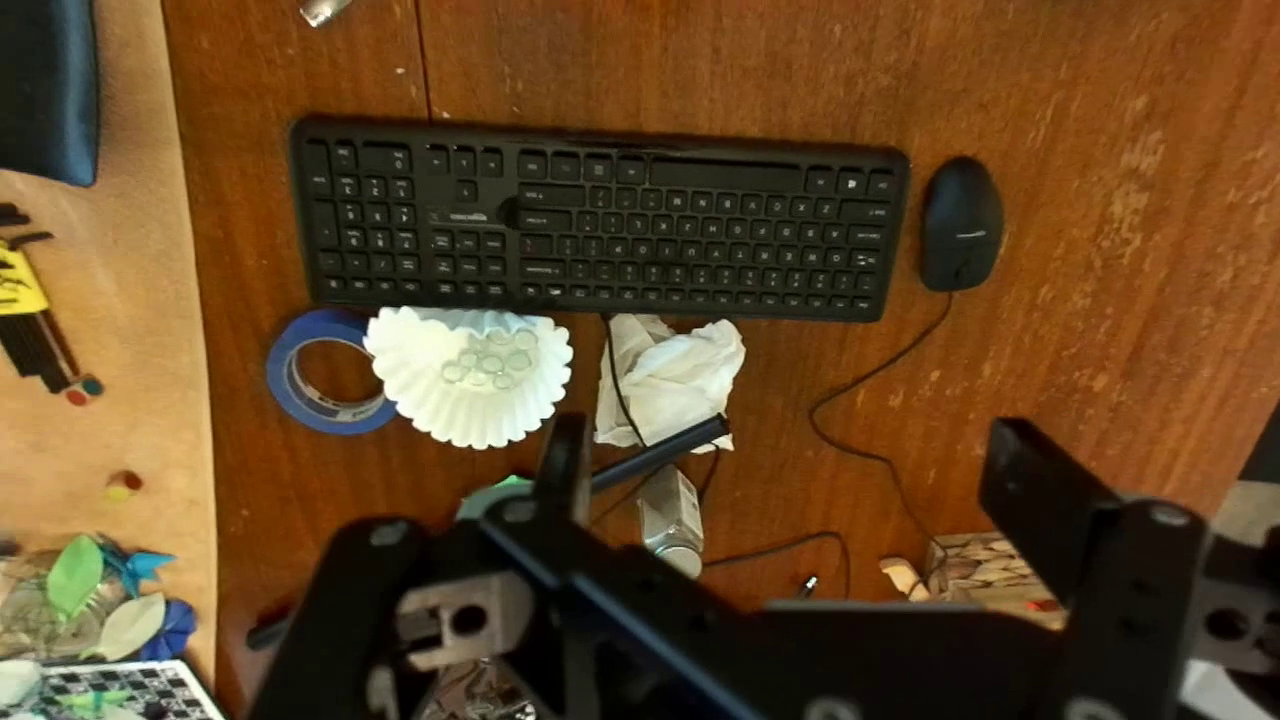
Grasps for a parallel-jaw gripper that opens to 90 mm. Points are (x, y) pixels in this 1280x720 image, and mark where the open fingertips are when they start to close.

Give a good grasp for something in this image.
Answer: [[907, 236], [1008, 219]]

